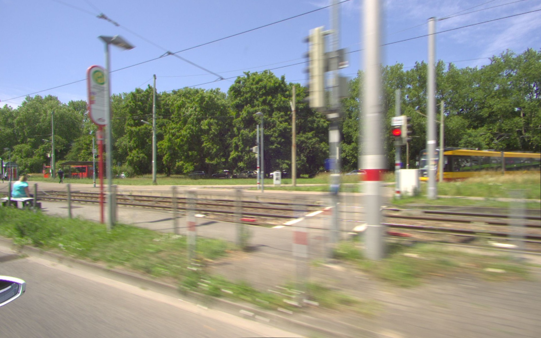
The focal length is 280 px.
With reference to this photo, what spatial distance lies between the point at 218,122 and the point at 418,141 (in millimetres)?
39671

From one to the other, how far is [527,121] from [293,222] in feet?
203

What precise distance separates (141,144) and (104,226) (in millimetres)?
48779

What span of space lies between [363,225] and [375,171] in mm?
3551

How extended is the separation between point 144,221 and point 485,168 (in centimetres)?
2811

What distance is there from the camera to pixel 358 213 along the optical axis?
929cm

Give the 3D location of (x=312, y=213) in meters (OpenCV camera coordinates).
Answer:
(1.35, 1.25, 9.01)

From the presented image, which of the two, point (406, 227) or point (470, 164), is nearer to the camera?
point (406, 227)

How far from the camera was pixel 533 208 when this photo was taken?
8.88 meters

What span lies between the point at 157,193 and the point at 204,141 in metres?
29.2

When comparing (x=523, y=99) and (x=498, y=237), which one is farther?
(x=523, y=99)

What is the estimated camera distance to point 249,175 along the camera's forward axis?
50172 mm

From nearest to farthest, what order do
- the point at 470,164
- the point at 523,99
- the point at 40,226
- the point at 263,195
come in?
the point at 40,226 < the point at 263,195 < the point at 470,164 < the point at 523,99

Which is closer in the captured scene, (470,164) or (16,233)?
(16,233)

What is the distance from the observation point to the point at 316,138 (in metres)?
38.3

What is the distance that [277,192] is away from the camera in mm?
16555

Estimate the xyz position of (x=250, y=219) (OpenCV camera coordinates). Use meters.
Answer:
(-0.60, 1.29, 8.17)

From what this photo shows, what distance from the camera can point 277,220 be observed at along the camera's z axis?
337 inches

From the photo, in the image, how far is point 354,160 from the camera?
58390mm

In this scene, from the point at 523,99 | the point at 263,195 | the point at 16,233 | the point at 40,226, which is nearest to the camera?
the point at 40,226

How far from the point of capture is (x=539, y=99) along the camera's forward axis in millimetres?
49066

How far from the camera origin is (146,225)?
640 cm

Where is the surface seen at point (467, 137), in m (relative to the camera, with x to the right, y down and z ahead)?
(37.85, -6.88, 53.26)
